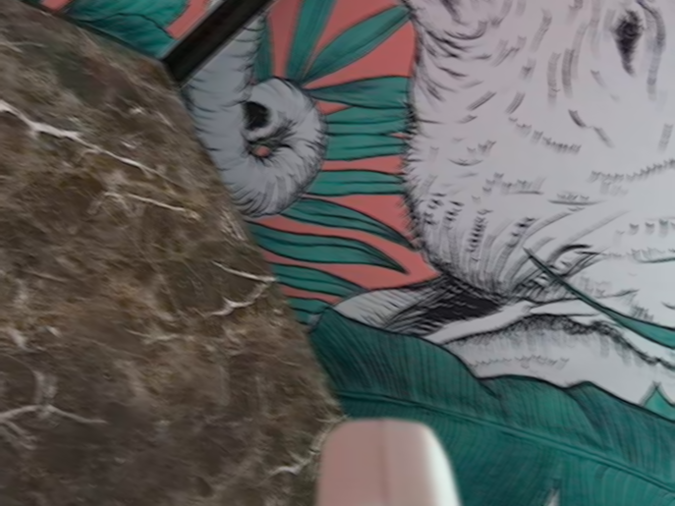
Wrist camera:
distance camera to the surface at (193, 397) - 55.6 centimetres.
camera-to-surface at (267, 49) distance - 90.8 centimetres.
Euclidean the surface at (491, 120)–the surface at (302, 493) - 45.6 centimetres.
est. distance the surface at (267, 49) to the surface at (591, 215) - 46.2 centimetres.
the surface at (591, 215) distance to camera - 74.2 centimetres.
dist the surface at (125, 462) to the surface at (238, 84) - 58.1 centimetres.
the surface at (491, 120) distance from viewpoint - 79.1 centimetres.
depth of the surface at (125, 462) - 45.8 centimetres.
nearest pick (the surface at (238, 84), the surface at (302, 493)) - The surface at (302, 493).
